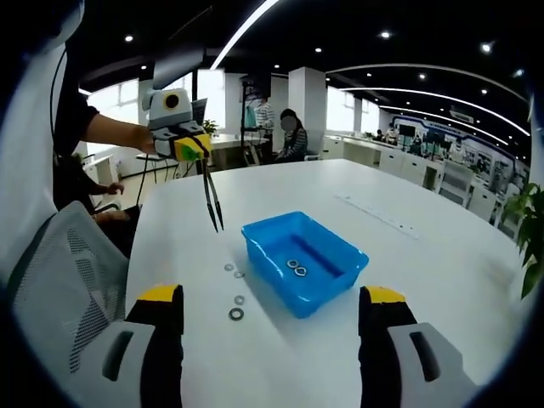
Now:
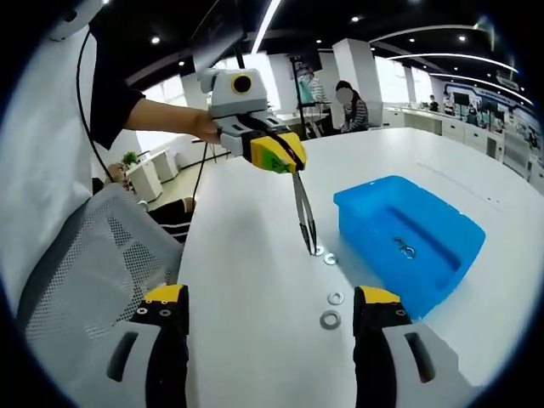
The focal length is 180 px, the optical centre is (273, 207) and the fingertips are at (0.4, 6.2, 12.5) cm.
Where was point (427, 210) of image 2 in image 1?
[321, 240]
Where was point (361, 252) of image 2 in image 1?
[260, 271]
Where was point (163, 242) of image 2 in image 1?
[113, 255]
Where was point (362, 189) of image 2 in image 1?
[268, 222]
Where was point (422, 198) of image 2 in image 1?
[318, 230]
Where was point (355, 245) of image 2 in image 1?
[256, 265]
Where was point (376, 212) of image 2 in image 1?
[279, 240]
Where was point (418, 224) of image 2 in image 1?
[315, 250]
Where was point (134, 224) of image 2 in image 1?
[91, 237]
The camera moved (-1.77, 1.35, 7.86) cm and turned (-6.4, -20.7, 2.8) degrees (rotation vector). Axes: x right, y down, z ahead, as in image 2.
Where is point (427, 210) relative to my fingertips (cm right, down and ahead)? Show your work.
Same point in image 1: (321, 240)
Lens distortion: too large to triangulate
Depth ≈ 16.7 cm
Right of the camera ≈ 19.9 cm
Down from the camera ≈ 0.3 cm
Offset = (right, down, depth) - fingertips = (19.9, 0.3, 16.7) - (0.4, 6.2, 12.5) = (19.5, -5.9, 4.2) cm
Between the fingers? no
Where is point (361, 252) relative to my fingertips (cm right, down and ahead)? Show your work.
Same point in image 1: (260, 271)
Lens distortion: too large to triangulate
Depth ≈ 17.8 cm
Right of the camera ≈ 9.8 cm
Down from the camera ≈ 5.0 cm
Offset = (right, down, depth) - fingertips = (9.8, 5.0, 17.8) - (0.4, 6.2, 12.5) = (9.4, -1.2, 5.3) cm
Between the fingers? no
